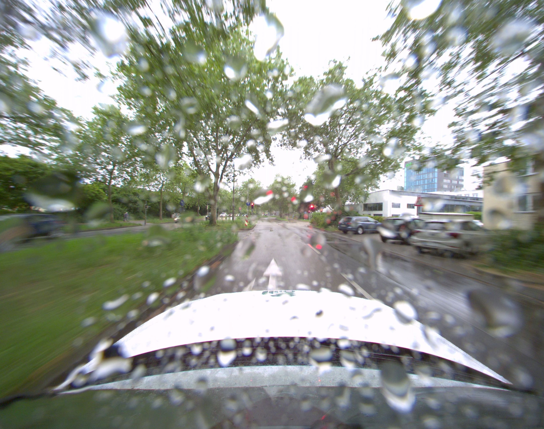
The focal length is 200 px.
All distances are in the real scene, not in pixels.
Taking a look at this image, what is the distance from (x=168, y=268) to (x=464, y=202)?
85.6 meters

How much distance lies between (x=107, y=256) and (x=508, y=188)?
16.6m

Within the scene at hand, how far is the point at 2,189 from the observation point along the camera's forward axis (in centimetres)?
1850

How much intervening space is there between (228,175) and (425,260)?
862 inches

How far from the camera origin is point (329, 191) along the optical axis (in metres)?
54.0

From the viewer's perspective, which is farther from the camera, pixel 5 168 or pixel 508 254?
pixel 5 168

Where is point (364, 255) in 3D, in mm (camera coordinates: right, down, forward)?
(3482, 1612, 7959)

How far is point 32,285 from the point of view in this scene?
3558 millimetres

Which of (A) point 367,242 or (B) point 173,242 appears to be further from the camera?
(A) point 367,242

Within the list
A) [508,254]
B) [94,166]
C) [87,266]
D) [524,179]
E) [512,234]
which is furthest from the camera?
[94,166]

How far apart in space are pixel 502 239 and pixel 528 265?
2.96ft

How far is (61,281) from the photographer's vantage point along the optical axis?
3.54 m

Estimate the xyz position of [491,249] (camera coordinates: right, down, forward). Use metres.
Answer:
(7.04, 1.16, 6.65)

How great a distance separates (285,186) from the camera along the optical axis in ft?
205

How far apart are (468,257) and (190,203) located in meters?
55.8

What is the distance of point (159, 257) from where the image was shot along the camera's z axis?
507cm

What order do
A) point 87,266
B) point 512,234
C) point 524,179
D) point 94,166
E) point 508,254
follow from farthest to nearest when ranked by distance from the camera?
point 94,166 → point 524,179 → point 512,234 → point 508,254 → point 87,266

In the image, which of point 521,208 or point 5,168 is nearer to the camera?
point 521,208

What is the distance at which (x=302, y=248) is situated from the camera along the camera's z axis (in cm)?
904

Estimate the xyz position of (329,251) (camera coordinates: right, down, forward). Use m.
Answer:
(2.28, 1.59, 8.61)

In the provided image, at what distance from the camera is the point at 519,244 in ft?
19.8

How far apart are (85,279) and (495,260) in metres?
10.4

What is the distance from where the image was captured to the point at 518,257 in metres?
5.90
